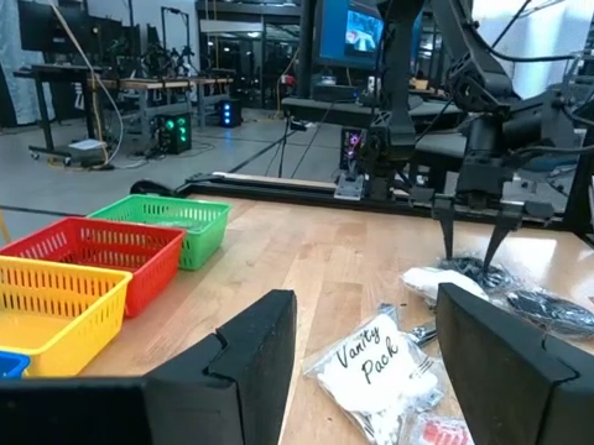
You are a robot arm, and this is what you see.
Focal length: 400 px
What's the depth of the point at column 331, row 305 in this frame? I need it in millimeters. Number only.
440
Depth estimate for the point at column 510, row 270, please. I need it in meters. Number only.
0.532
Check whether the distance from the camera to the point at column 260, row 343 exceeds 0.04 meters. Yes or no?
Yes
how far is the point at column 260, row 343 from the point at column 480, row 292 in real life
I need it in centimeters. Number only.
39.6
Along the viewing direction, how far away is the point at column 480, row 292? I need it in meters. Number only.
0.409
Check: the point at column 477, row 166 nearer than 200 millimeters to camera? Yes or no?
No
